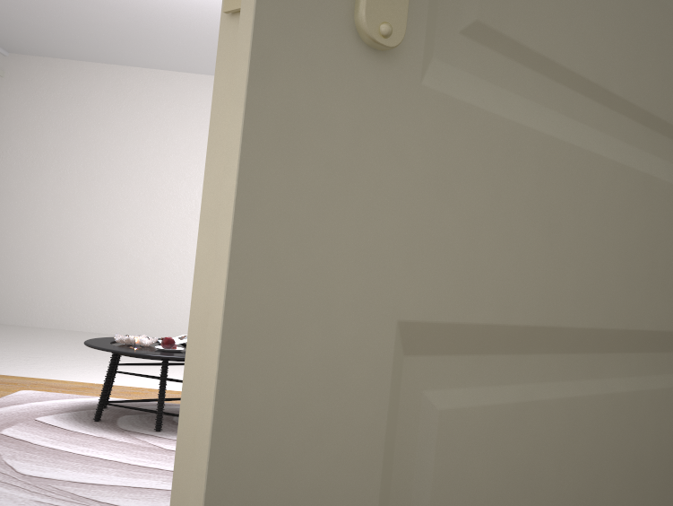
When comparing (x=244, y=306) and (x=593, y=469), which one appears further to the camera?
(x=593, y=469)

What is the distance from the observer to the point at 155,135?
9.72 meters

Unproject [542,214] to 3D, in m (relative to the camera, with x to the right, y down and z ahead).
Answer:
(0.13, -0.02, 0.51)

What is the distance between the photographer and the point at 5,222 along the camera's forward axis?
9.72 m

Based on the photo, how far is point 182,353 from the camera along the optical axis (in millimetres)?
4689

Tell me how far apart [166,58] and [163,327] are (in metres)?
3.14

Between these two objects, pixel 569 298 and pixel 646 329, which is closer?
pixel 569 298

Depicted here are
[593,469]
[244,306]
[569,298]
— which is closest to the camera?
[244,306]

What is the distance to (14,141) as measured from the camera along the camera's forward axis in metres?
9.74

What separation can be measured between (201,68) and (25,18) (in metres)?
1.99

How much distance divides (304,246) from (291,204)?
21mm

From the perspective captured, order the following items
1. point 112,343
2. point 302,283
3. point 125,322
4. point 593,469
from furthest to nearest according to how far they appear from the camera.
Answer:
point 125,322 → point 112,343 → point 593,469 → point 302,283

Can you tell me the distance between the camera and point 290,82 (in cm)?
35

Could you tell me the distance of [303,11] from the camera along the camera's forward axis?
354 millimetres

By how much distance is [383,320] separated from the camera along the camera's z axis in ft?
1.32

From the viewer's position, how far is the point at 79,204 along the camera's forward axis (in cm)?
971

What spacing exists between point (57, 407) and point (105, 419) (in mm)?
405

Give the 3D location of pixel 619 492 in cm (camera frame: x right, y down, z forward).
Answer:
(23, 19, 62)

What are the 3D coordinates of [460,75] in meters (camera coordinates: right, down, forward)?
(0.07, -0.10, 0.45)

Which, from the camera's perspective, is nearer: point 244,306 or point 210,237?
point 244,306

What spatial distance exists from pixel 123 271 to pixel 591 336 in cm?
952

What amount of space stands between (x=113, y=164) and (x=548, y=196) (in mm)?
9680

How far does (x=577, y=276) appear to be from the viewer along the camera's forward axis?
543 mm
